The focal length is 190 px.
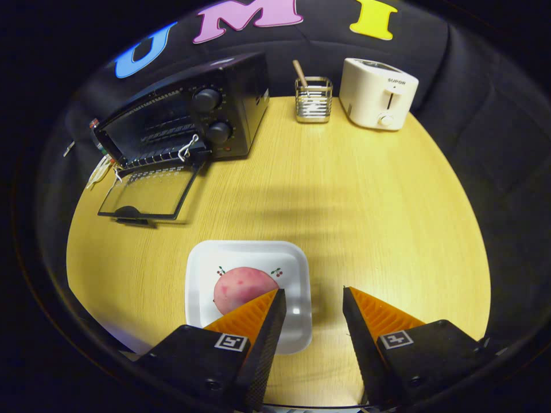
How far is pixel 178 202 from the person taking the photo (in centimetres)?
23.8

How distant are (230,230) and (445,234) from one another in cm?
33.0

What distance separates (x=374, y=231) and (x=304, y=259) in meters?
0.105

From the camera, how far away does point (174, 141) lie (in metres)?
0.358

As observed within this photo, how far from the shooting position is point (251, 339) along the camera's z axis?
3.00 inches

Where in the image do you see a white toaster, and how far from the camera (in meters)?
[379,94], 0.233 meters

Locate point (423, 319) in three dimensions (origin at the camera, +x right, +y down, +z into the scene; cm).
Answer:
(18.5, 17.9, 13.8)

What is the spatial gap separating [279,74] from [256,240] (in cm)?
52.4

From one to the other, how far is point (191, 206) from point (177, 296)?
0.535 ft

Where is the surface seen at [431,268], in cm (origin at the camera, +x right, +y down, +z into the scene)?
(21.1, 10.2, 17.4)

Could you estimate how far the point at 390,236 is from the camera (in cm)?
21.2

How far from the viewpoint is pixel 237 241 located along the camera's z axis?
0.225m

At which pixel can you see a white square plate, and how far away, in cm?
(201, 269), 22.7 cm

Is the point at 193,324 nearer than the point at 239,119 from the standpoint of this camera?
Yes

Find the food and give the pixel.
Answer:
(238, 287)

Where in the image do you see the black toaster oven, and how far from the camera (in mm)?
[212,109], 214 mm

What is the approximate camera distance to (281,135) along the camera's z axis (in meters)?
0.327

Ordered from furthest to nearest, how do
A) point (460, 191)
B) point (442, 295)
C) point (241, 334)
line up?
point (460, 191), point (442, 295), point (241, 334)

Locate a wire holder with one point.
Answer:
(314,100)

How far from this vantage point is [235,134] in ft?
0.859

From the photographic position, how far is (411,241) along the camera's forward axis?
0.660 ft

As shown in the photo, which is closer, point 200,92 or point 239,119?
point 200,92

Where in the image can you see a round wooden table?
[344,189]
